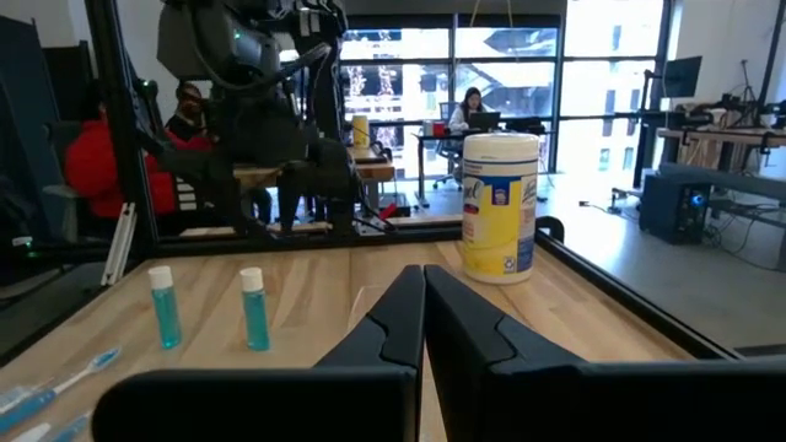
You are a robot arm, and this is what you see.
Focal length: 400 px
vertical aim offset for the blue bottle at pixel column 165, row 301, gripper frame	Down by 0.187 metres.
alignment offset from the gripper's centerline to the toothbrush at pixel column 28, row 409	Left by 0.335 metres / down by 0.231 metres.
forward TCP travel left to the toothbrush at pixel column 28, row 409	0.176 metres.
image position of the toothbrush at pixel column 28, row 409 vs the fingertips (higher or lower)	Lower.
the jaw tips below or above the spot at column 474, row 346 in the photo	Above.
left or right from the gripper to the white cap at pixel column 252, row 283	Left.
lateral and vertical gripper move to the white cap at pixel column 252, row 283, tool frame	Left by 0.158 metres / down by 0.158 metres.
